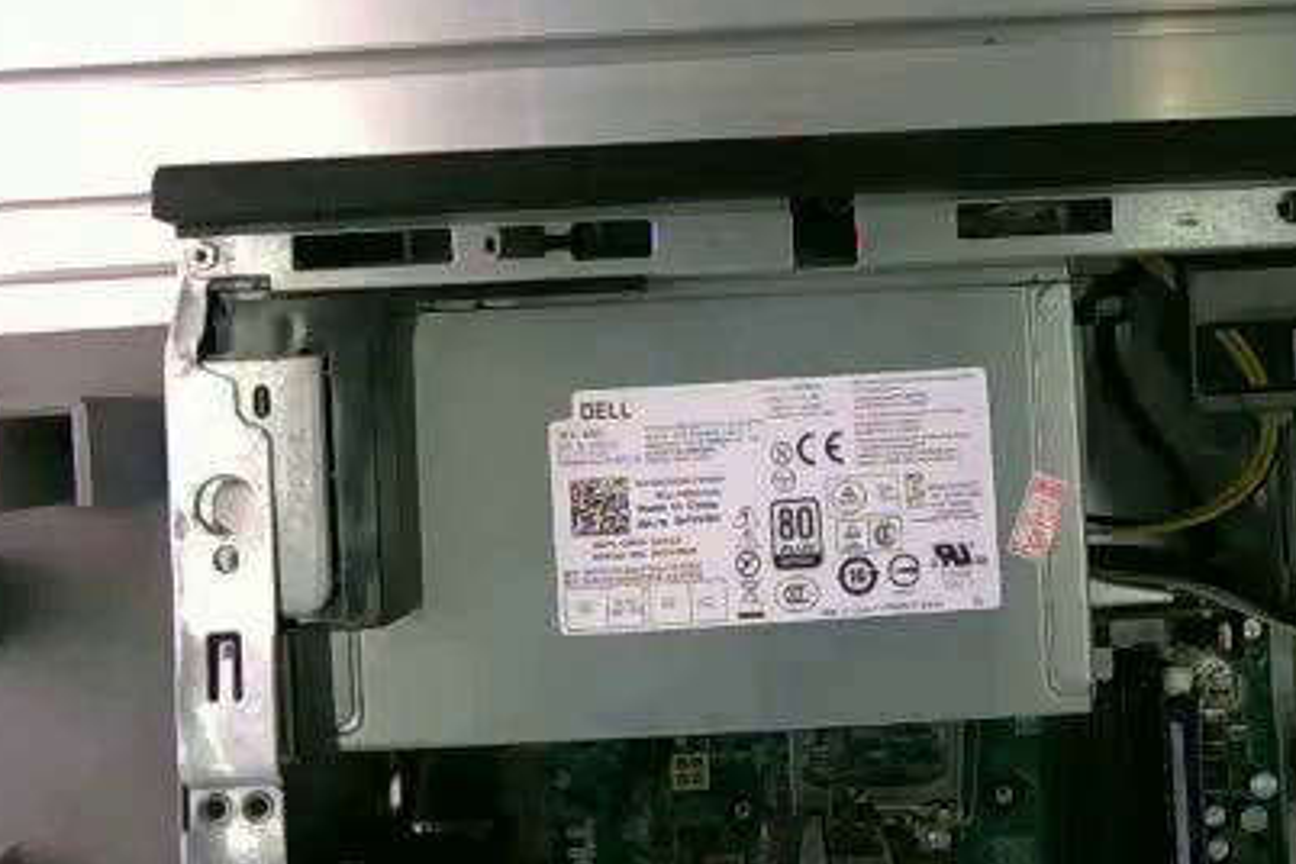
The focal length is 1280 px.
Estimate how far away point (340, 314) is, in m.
0.215
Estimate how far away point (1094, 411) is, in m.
0.379
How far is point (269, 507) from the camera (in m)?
0.208
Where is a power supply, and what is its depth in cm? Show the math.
Position in the image: (723, 549)
Opposite edges: (415, 525), (1078, 488)
Size in pixels = √((1078 - 415)² + (525 - 488)²) = 664 px
Actual size ≈ 11.6 cm
Depth = focal length × actual size / size in pixels = 1280 × 11.6 / 664 = 22.4 cm
